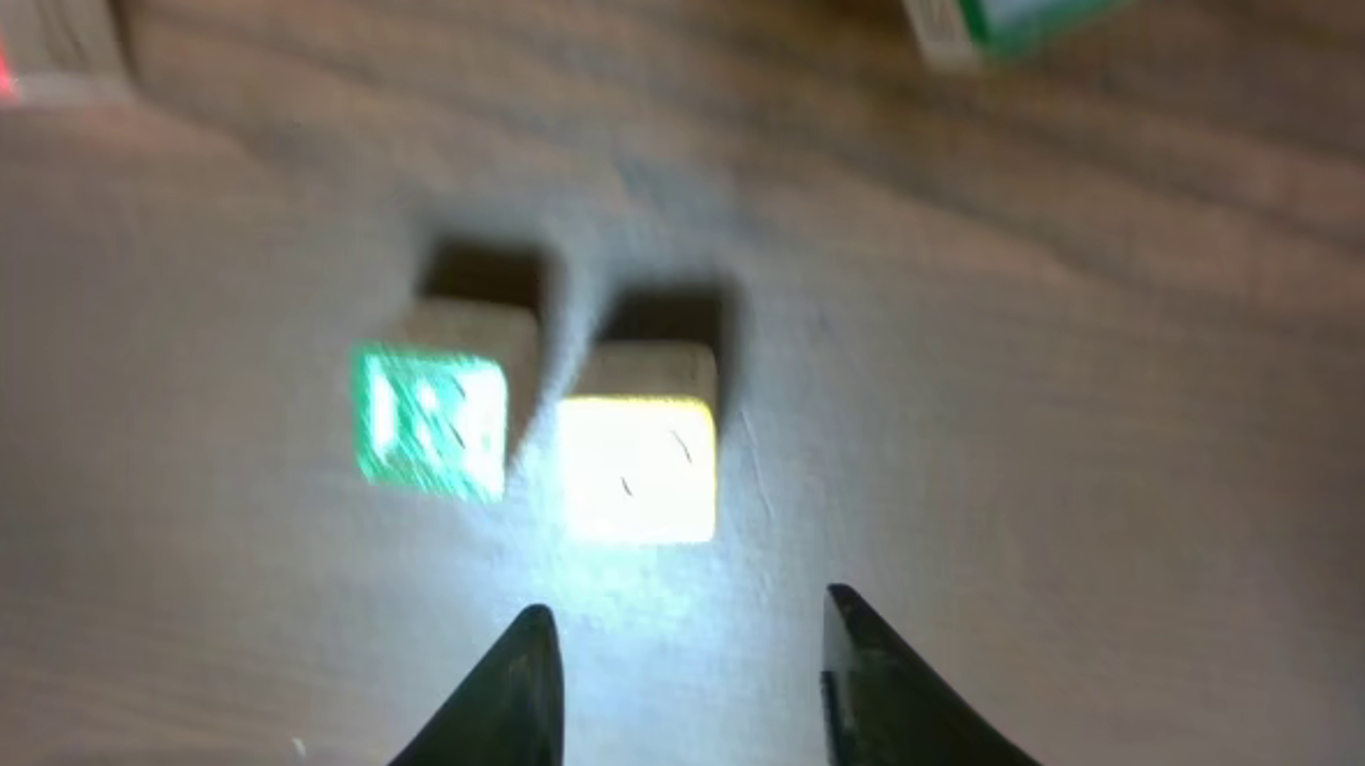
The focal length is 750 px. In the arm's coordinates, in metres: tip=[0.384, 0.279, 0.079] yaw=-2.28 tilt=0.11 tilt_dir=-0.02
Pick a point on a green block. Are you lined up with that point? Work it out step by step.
Green block: pixel (431, 394)
Spot straight below the gripper: (689, 467)
Gap right in the image ≈ -0.050 m
Gap up in the image ≈ 0.014 m
Image right, in the arm's axes = (cos(yaw), sin(yaw)) = (cos(-2.28), sin(-2.28)) = (-0.651, -0.759)
Image up, in the arm's axes = (-sin(yaw), cos(yaw)) = (0.759, -0.651)
Move = gap right × image right + gap up × image up = -0.050 × (-0.651, -0.759) + 0.014 × (0.759, -0.651) = (0.043, 0.029) m
Target = tip + move = (0.384, 0.279) + (0.043, 0.029) = (0.427, 0.308) m
Distance to move = √(0.043² + 0.029²) = 0.052 m
Lined up (within 0.02 m)? 0.052 ≥ 0.02, so no
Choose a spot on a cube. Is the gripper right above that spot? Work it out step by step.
Cube: pixel (637, 417)
Spot straight below the gripper: (689, 467)
Gap right in the image ≈ -0.011 m
Gap up in the image ≈ 0.011 m
Image right, in the arm's axes = (cos(yaw), sin(yaw)) = (cos(-2.28), sin(-2.28)) = (-0.651, -0.759)
Image up, in the arm's axes = (-sin(yaw), cos(yaw)) = (0.759, -0.651)
Move = gap right × image right + gap up × image up = -0.011 × (-0.651, -0.759) + 0.011 × (0.759, -0.651) = (0.016, 0.001) m
Target = tip + move = (0.384, 0.279) + (0.016, 0.001) = (0.400, 0.280) m
Distance to move = √(0.016² + 0.001²) = 0.016 m
Lined up (within 0.02 m)? 0.016 < 0.02, so yes
